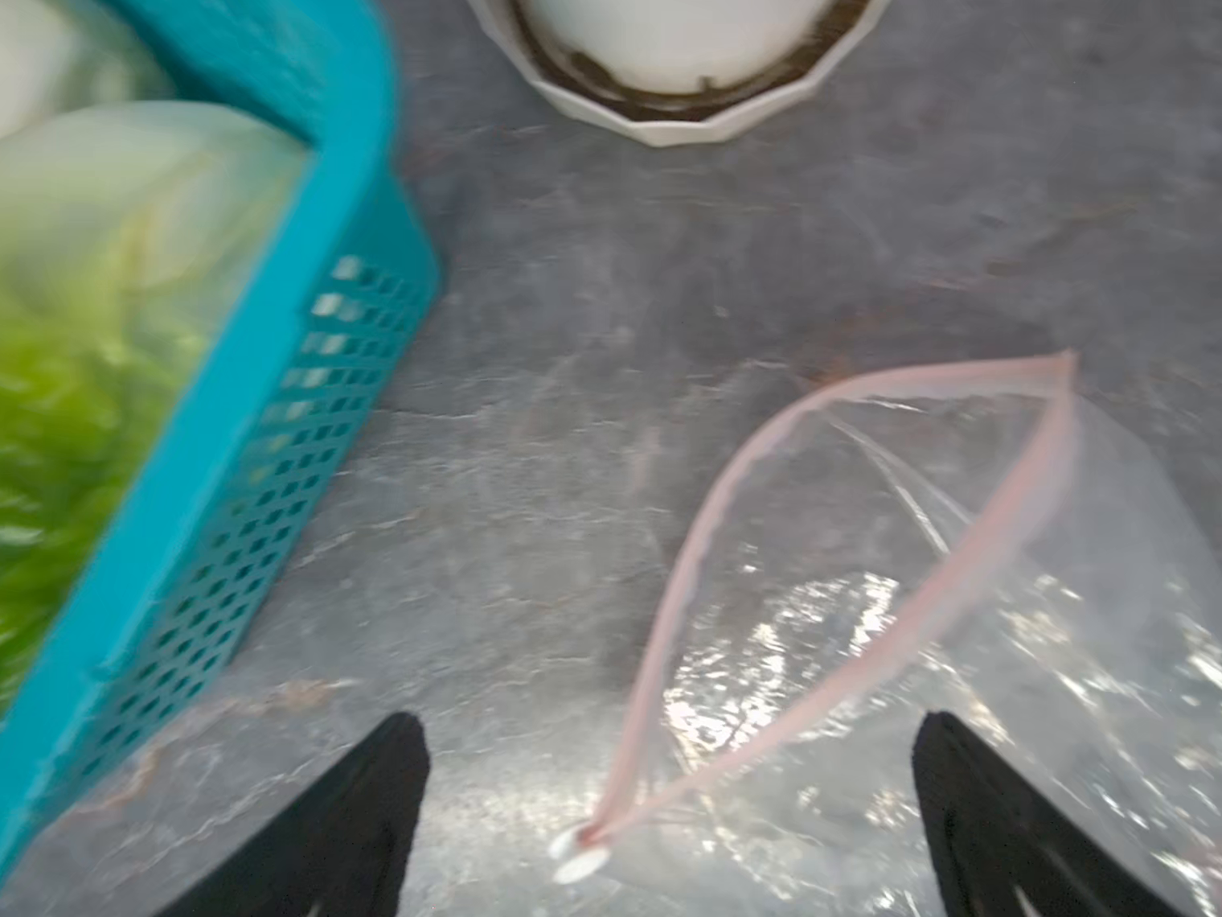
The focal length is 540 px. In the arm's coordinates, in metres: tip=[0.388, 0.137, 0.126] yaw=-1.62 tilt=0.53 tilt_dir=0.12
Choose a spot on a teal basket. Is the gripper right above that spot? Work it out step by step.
Teal basket: pixel (74, 720)
Where the gripper would land: (696, 601)
Offset right in the picture ≈ -0.125 m
Offset up in the picture ≈ -0.004 m
Picture right, in the arm's axes = (cos(yaw), sin(yaw)) = (cos(-1.62), sin(-1.62)) = (-0.049, -0.999)
Picture up, in the arm's axes = (-sin(yaw), cos(yaw)) = (0.999, -0.049)
Move = offset right × picture right + offset up × picture up = -0.125 × (-0.049, -0.999) + (-0.004) × (0.999, -0.049) = (0.002, 0.125) m
Goal = tip + move = (0.388, 0.137) + (0.002, 0.125) = (0.390, 0.262) m
Length of the move = √(0.002² + 0.125²) = 0.125 m
Lined up (within 0.02 m)? 0.125 ≥ 0.02, so no
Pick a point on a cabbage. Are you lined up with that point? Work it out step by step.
Cabbage: pixel (74, 250)
Where the gripper would land: (696, 601)
Offset right in the picture ≈ -0.161 m
Offset up in the picture ≈ 0.098 m
Picture right, in the arm's axes = (cos(yaw), sin(yaw)) = (cos(-1.62), sin(-1.62)) = (-0.049, -0.999)
Picture up, in the arm's axes = (-sin(yaw), cos(yaw)) = (0.999, -0.049)
Move = offset right × picture right + offset up × picture up = -0.161 × (-0.049, -0.999) + 0.098 × (0.999, -0.049) = (0.106, 0.156) m
Goal = tip + move = (0.388, 0.137) + (0.106, 0.156) = (0.494, 0.293) m
Length of the move = √(0.106² + 0.156²) = 0.189 m
Lined up (within 0.02 m)? 0.189 ≥ 0.02, so no
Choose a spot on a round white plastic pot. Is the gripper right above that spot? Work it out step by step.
Round white plastic pot: pixel (679, 33)
Where the gripper would land: (696, 601)
Offset right in the picture ≈ -0.003 m
Offset up in the picture ≈ 0.172 m
Picture right, in the arm's axes = (cos(yaw), sin(yaw)) = (cos(-1.62), sin(-1.62)) = (-0.049, -0.999)
Picture up, in the arm's axes = (-sin(yaw), cos(yaw)) = (0.999, -0.049)
Move = offset right × picture right + offset up × picture up = -0.003 × (-0.049, -0.999) + 0.172 × (0.999, -0.049) = (0.172, -0.005) m
Goal = tip + move = (0.388, 0.137) + (0.172, -0.005) = (0.560, 0.132) m
Length of the move = √(0.172² + (-0.005)²) = 0.172 m
Lined up (within 0.02 m)? 0.172 ≥ 0.02, so no
